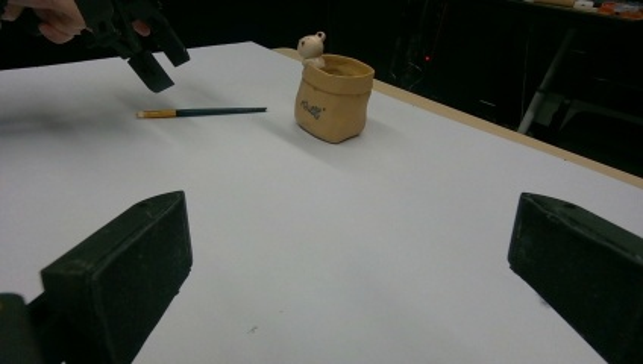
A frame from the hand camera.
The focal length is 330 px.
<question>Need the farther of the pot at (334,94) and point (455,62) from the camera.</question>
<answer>Point (455,62).</answer>
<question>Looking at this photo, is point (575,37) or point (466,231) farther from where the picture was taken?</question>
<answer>Point (575,37).</answer>
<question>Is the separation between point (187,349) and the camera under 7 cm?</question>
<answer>No.</answer>
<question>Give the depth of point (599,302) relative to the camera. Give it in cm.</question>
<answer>6.4 cm.</answer>
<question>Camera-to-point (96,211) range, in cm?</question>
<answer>25.0 cm.</answer>
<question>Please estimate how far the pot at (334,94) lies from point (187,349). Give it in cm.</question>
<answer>25.4 cm.</answer>
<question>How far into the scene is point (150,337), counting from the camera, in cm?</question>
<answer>17.6 cm.</answer>
